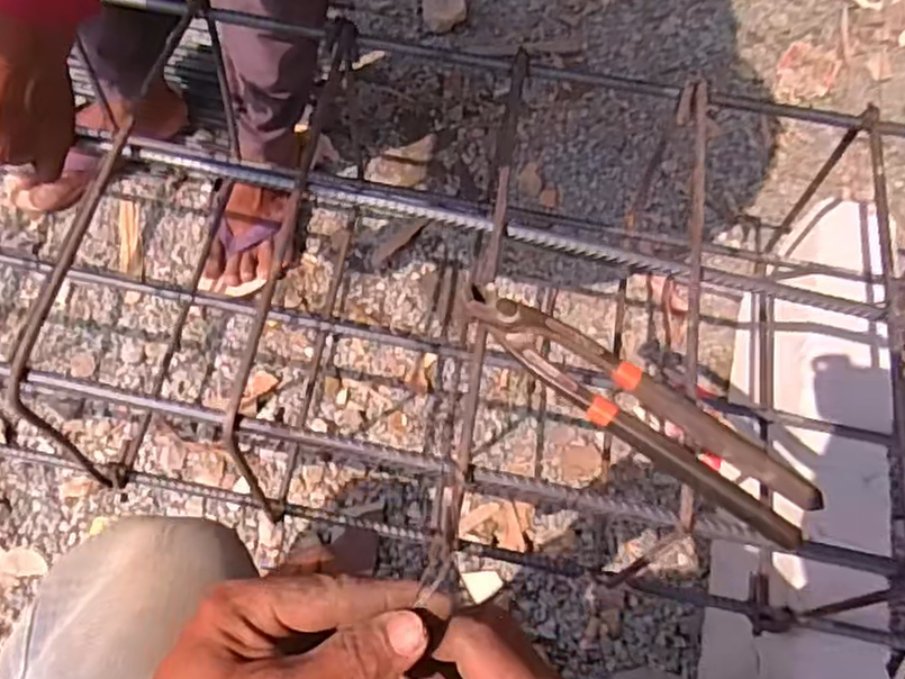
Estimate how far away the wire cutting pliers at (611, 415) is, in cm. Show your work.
Opposite edges: (469, 287), (815, 511)
True size across the view ≈ 23.4 cm
Size in the image = sqrt((815 - 469)^2 + (511 - 287)^2) = 412 px
Focal length ≈ 780 px
Distance from the camera = focal length * true size / size in the image = 780 * 23.4 / 412 = 44.3 cm
